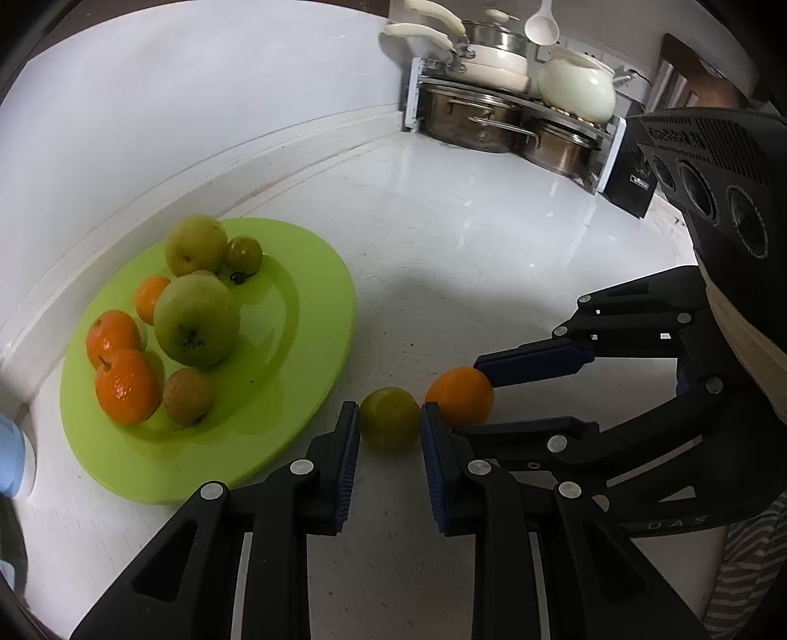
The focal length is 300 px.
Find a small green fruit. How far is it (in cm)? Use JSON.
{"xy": [391, 419], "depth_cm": 12.0}
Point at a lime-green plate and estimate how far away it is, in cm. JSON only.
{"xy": [315, 355], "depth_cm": 15.0}
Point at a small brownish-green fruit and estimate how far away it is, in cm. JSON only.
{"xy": [188, 397], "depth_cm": 11.8}
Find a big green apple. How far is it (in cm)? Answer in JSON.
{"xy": [197, 320], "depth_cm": 12.5}
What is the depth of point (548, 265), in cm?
24.7
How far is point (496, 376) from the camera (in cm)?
14.2
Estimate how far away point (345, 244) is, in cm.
23.8
